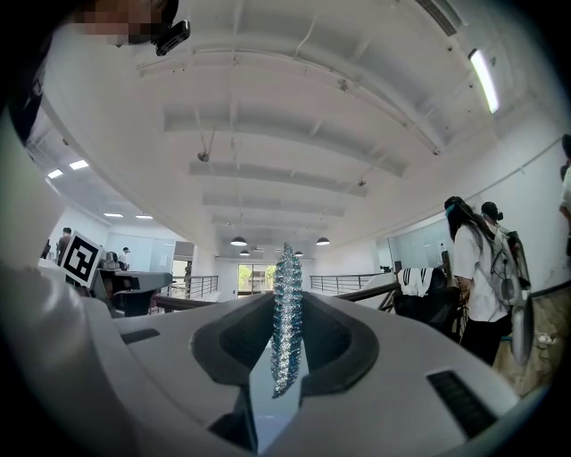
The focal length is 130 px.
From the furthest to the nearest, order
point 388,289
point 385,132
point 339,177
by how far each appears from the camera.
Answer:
point 339,177 → point 385,132 → point 388,289

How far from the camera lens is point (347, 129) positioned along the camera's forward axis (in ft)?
6.985

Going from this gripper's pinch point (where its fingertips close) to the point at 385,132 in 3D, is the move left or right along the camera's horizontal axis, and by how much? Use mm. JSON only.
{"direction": "right", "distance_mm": 1973}

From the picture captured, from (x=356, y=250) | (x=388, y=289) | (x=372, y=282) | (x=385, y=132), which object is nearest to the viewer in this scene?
(x=388, y=289)

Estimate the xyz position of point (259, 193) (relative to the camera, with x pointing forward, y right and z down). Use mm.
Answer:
(4038, -885, -1043)

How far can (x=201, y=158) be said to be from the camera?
1759mm

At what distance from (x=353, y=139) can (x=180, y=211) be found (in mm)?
4681

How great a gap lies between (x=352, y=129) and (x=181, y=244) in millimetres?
6445

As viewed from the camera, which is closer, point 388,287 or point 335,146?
point 388,287

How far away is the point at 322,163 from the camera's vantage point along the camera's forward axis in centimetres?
306.7

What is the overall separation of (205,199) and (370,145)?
15.868ft

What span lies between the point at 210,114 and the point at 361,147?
10.058 feet

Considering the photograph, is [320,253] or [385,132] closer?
[385,132]

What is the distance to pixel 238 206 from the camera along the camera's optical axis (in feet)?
14.183

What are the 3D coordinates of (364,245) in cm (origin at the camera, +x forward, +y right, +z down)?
(441.6, 273.0, 67.4)

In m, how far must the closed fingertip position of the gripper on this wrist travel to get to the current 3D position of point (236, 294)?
7.336

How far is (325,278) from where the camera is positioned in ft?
20.351

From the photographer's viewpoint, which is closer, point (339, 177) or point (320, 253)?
point (339, 177)

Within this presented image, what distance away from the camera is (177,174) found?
109.31 inches

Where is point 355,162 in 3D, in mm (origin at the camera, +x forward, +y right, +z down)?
(2945, 1668, -1584)

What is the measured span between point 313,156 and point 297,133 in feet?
2.352

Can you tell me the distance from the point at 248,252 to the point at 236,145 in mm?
4870

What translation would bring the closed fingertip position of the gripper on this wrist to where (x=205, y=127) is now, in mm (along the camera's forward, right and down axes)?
(1734, -1445, -1817)

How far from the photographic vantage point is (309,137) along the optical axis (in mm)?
2342

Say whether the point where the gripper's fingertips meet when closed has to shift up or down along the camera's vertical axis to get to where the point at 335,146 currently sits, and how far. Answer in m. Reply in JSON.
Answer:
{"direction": "up", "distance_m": 1.719}

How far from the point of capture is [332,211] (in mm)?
5007

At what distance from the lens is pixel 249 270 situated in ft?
22.121
